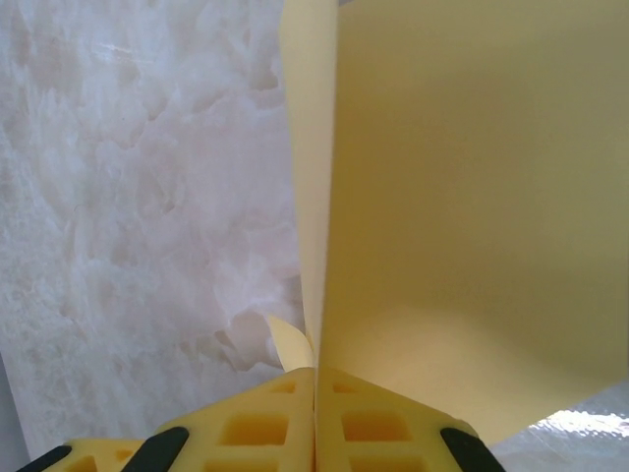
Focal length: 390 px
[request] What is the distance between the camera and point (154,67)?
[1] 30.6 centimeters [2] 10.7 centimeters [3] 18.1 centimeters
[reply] [3]
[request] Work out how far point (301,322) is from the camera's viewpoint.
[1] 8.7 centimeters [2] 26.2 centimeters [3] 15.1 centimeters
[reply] [3]
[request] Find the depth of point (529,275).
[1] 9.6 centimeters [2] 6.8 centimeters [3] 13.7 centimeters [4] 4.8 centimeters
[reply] [1]
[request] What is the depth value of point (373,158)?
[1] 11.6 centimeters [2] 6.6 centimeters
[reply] [1]
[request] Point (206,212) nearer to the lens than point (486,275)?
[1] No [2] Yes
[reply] [1]
